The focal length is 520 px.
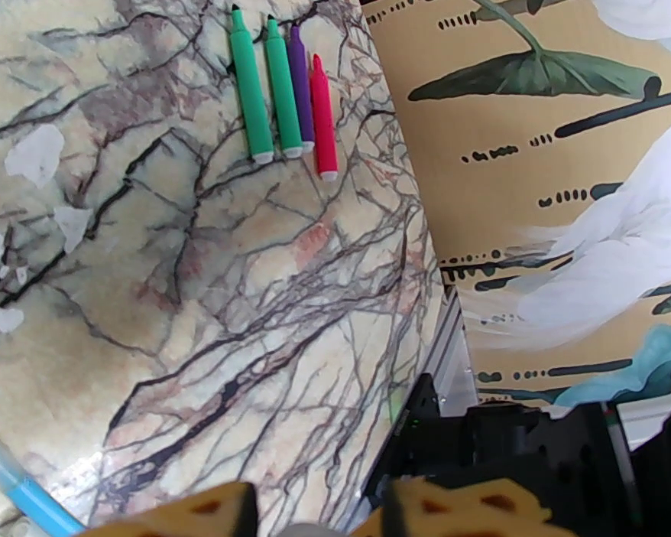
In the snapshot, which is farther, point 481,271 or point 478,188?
point 481,271

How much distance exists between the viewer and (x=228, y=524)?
0.071 metres

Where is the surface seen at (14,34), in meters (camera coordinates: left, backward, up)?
(0.149, -0.182, 0.108)

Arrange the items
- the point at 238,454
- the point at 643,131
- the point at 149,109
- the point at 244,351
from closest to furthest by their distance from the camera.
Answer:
the point at 149,109
the point at 238,454
the point at 244,351
the point at 643,131

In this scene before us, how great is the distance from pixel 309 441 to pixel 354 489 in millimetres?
89

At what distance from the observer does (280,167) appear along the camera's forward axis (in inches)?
14.81

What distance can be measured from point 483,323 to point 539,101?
0.351 m

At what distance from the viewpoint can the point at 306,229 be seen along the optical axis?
398 millimetres

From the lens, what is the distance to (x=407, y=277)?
23.02 inches

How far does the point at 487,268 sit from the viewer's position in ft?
2.434

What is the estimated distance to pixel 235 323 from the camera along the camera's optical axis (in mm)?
307

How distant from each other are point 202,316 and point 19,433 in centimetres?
13.1

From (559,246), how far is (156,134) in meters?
0.601

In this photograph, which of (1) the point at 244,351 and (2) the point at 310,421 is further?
(2) the point at 310,421

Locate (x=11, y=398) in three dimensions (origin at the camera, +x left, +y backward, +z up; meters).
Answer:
(0.130, -0.170, -0.054)

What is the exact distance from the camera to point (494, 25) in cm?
60.0

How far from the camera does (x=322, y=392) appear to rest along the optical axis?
0.384 meters

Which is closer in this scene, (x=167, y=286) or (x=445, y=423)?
(x=167, y=286)

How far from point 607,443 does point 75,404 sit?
208 mm

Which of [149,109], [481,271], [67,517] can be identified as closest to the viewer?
[67,517]

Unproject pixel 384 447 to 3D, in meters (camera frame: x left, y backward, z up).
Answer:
(-0.047, -0.469, -0.172)

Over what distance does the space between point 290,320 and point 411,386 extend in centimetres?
24.3

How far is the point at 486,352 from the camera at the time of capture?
2.615 ft
